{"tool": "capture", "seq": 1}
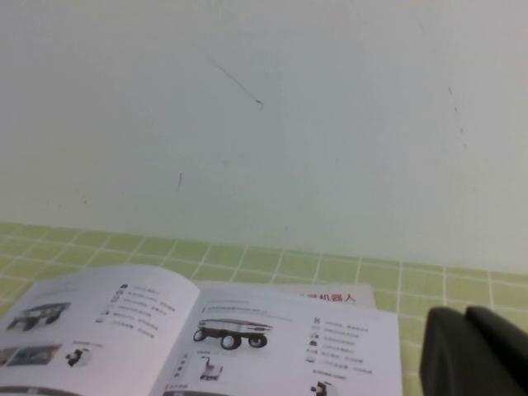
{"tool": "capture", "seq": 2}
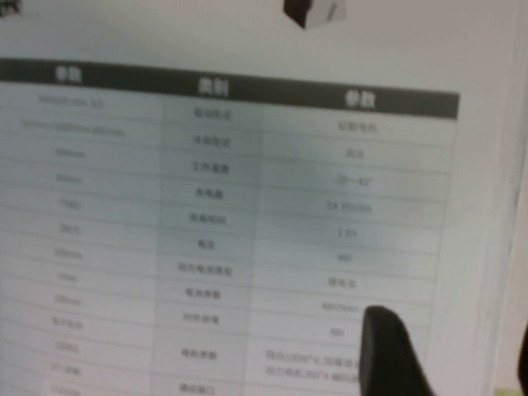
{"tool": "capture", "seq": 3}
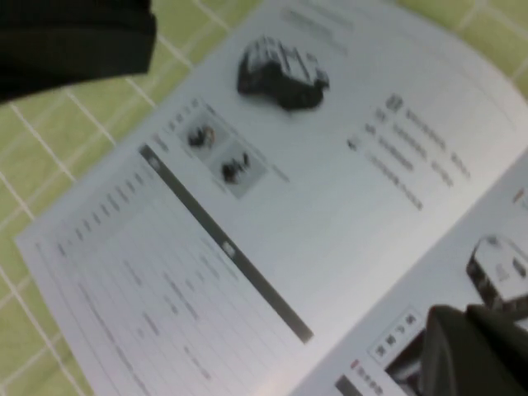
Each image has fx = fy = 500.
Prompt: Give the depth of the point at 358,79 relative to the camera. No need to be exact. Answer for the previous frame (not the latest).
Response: 16 cm

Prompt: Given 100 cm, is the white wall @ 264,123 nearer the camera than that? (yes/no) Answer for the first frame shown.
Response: yes

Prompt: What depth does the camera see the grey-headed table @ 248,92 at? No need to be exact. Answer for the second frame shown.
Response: 16 cm

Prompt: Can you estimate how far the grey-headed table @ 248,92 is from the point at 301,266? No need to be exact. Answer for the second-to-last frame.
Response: 6 cm

